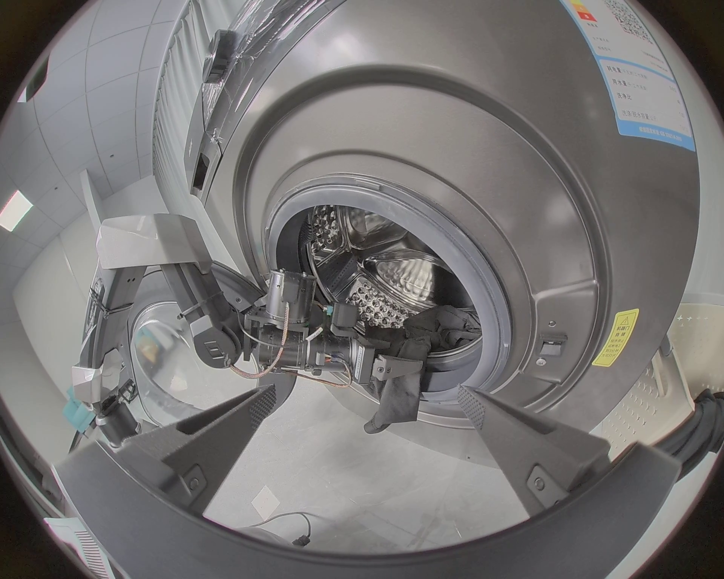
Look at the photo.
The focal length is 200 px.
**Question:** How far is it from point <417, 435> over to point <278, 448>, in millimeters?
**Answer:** 514 mm

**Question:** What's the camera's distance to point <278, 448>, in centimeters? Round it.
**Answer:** 55 cm

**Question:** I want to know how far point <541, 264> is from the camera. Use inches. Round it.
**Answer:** 3 in

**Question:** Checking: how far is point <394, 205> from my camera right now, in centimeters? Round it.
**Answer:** 12 cm

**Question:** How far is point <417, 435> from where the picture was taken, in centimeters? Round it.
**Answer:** 39 cm

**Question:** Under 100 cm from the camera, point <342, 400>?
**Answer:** yes

